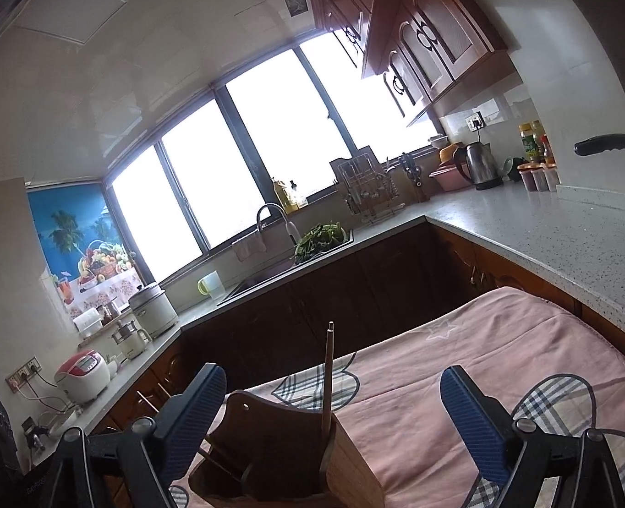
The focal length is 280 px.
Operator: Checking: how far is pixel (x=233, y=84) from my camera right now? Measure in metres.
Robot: 1.87
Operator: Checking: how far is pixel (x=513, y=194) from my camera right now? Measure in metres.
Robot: 0.83
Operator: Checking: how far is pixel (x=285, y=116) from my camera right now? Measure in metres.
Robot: 1.90
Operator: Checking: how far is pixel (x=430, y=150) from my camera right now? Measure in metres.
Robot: 1.69
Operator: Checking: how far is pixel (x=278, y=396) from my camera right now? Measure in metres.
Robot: 0.49
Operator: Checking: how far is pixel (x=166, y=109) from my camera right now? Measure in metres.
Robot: 1.84
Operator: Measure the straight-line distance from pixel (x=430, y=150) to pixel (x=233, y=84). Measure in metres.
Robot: 1.55
